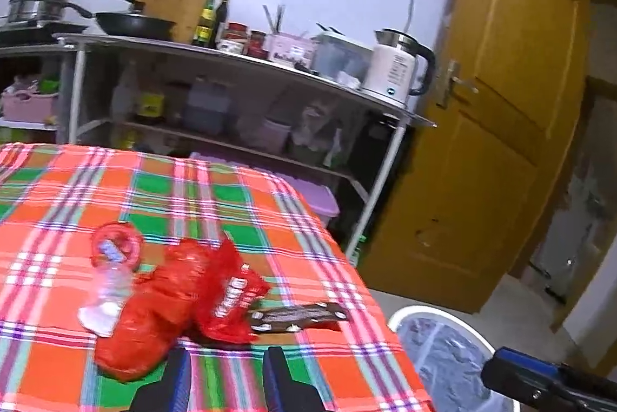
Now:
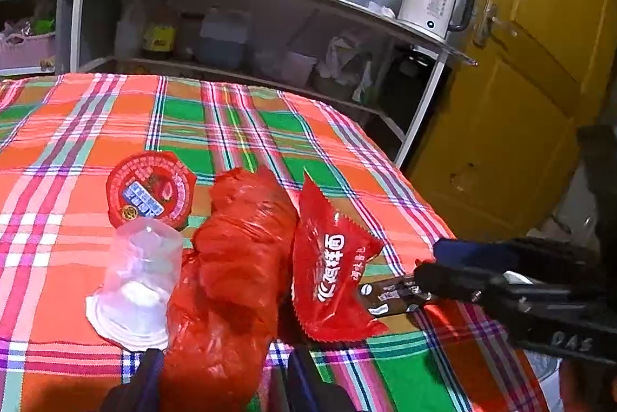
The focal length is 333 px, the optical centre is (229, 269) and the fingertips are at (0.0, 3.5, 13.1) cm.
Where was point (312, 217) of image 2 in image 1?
[223, 267]
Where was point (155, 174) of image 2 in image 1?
[119, 236]
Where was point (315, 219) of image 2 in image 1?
[225, 268]
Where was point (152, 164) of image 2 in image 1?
[118, 229]
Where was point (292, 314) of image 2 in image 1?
[196, 322]
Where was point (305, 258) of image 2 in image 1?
[211, 291]
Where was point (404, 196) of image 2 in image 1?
[320, 252]
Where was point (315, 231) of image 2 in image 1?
[223, 276]
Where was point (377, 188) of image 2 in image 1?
[296, 246]
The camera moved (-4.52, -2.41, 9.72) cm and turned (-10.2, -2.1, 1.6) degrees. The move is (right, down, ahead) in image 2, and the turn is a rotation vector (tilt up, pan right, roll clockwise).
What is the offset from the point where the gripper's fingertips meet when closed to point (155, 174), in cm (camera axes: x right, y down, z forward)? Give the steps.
Same point in image 1: (119, 236)
Lens distortion: too large to triangulate
Estimated depth: about 15.9 cm
Right of the camera: about -3.7 cm
Down from the camera: about -4.8 cm
Offset = (right, down, depth) - fingertips = (-3.7, -4.8, 15.9) - (0.0, 3.5, 13.1) = (-3.7, -8.3, 2.8) cm
Is that point where the fingertips would close? no
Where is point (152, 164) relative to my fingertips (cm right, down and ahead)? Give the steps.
Same point in image 1: (118, 229)
Lens distortion: too large to triangulate
Estimated depth: about 15.7 cm
Right of the camera: about -3.8 cm
Down from the camera: about -5.3 cm
Offset = (right, down, depth) - fingertips = (-3.8, -5.3, 15.7) - (0.0, 3.5, 13.1) = (-3.8, -8.8, 2.6) cm
Is that point where the fingertips would close? no
